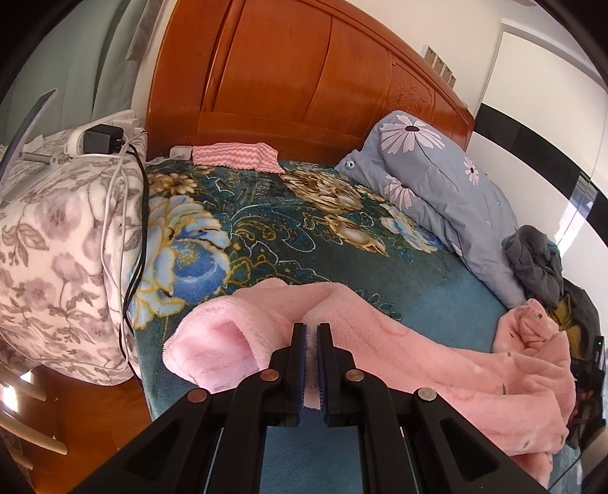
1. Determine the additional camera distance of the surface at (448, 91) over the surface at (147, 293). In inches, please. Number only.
23.4
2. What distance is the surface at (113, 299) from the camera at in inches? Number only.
7.7
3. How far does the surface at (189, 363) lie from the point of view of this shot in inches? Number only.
4.3
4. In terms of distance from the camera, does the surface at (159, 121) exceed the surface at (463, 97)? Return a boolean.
False
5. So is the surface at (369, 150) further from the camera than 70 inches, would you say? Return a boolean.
False
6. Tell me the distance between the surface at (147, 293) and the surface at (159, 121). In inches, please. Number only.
17.4
